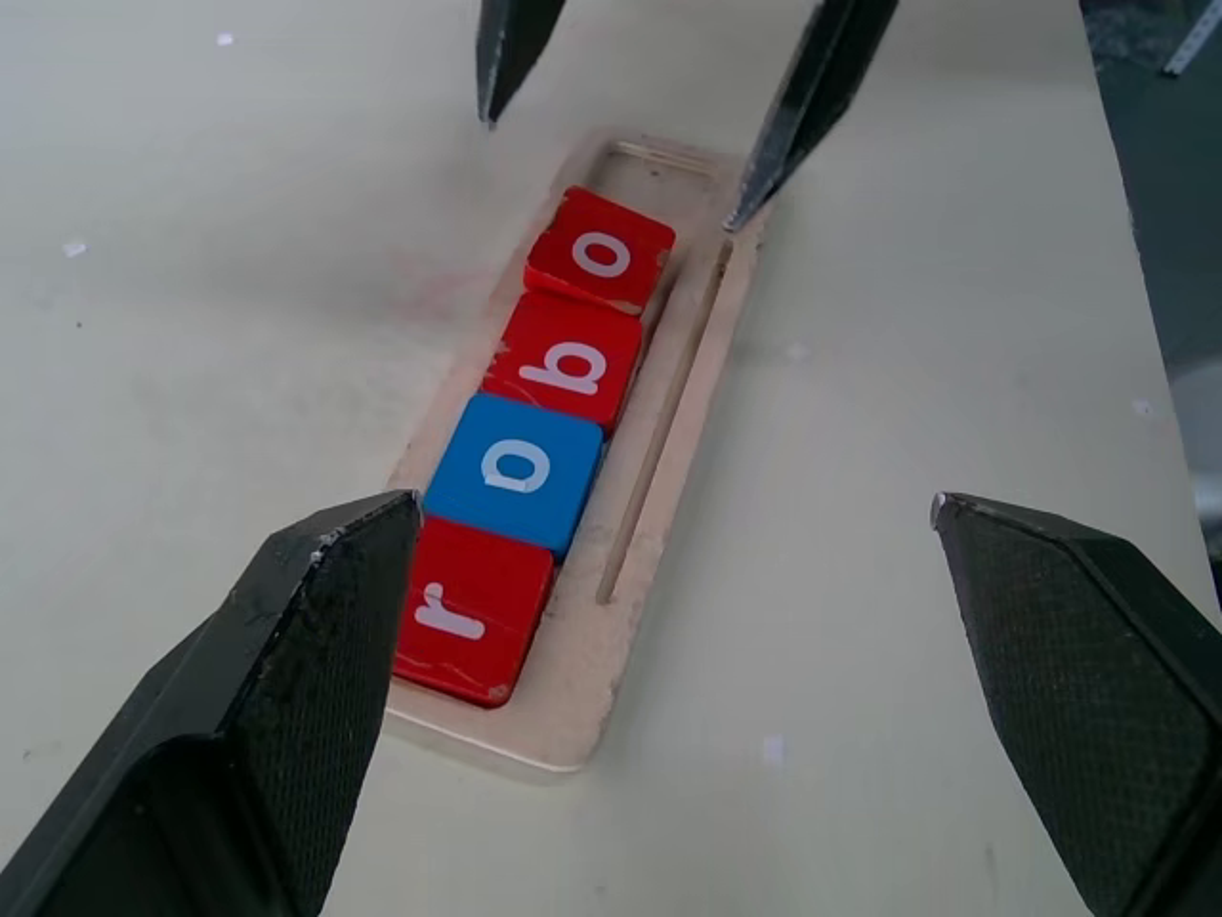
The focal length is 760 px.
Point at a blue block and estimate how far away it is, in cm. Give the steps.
Location: (520, 463)
Opposite edges: (448, 449), (586, 493)
Size in the image = sqrt((586 - 448)^2 + (493 - 449)^2) = 145 px
Real size: about 3.1 cm
Distance = focal length * real size / size in the image = 760 * 3.1 / 145 = 16.2 cm
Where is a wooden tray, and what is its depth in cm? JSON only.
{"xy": [548, 726], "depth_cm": 14.0}
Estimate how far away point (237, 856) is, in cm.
6.0
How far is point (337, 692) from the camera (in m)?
0.074
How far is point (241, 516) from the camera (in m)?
0.159
